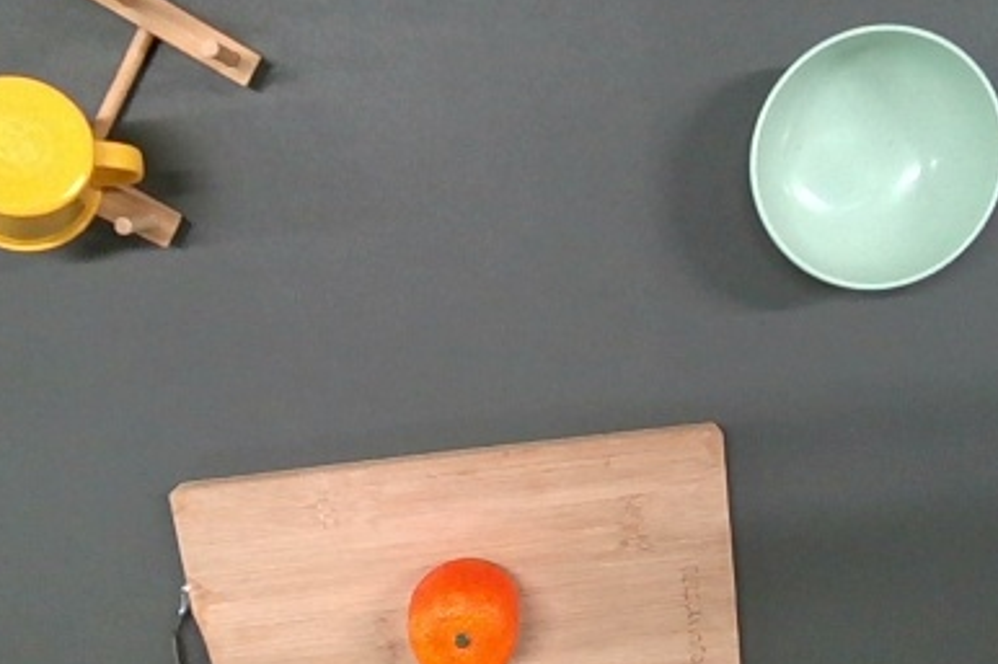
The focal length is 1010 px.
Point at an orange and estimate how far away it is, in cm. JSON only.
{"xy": [464, 605], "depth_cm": 55.5}
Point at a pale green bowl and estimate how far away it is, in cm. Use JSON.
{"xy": [877, 148], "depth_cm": 55.9}
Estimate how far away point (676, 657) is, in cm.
62.0
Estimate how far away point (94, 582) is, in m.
0.619
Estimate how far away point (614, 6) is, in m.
0.552
